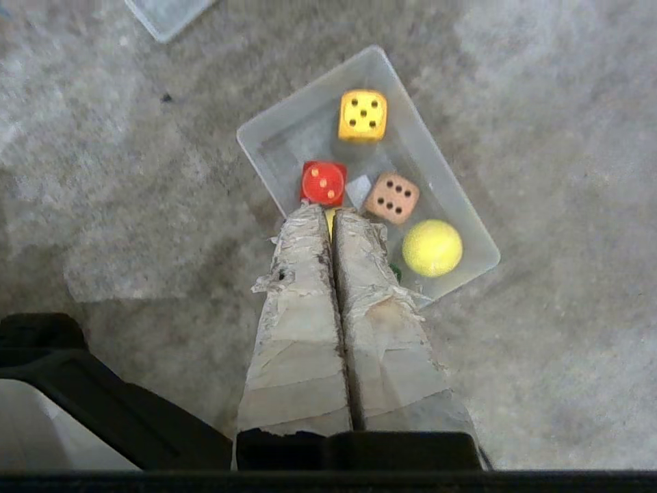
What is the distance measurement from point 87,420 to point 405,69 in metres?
0.499

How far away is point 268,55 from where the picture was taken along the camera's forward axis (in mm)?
540

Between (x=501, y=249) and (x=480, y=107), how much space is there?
176 millimetres

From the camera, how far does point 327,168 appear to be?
19.53 inches

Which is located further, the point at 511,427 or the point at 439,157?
the point at 511,427

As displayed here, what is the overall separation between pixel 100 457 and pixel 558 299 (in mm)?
536

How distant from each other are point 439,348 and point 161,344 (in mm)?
358

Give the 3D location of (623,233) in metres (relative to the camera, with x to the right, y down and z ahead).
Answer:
(0.363, -0.015, 0.577)

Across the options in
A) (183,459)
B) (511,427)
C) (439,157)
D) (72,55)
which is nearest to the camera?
(183,459)

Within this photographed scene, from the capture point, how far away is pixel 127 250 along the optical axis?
0.548 metres

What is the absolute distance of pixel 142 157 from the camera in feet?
1.777

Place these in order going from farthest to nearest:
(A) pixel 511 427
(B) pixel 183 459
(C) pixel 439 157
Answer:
(A) pixel 511 427 → (C) pixel 439 157 → (B) pixel 183 459

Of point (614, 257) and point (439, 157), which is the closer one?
point (439, 157)

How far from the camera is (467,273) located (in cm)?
49.9

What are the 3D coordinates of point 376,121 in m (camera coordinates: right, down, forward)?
(0.052, -0.138, 0.496)

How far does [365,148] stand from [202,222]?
0.733ft

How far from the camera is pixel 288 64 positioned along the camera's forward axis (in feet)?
1.777

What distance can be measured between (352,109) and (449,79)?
5.57 inches

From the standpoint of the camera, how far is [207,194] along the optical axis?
0.547 meters

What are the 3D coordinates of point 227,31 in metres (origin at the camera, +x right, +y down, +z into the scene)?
(-0.126, -0.266, 0.537)

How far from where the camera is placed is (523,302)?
575 millimetres

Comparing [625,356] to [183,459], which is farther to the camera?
[625,356]

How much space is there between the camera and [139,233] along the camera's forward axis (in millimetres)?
547
